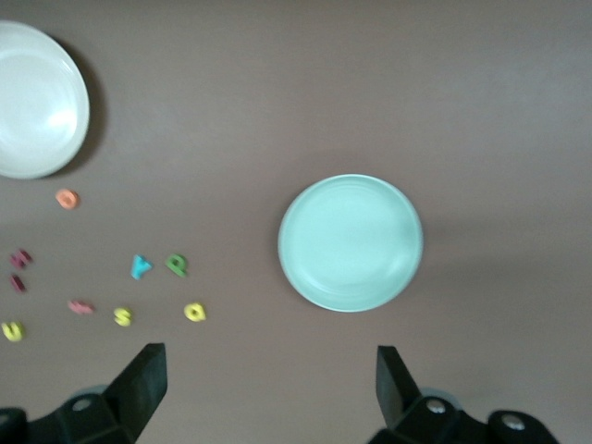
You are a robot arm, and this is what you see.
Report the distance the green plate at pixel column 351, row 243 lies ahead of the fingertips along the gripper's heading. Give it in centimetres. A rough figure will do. about 36 cm
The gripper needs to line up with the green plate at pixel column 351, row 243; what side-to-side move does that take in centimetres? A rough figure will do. right by 9 cm
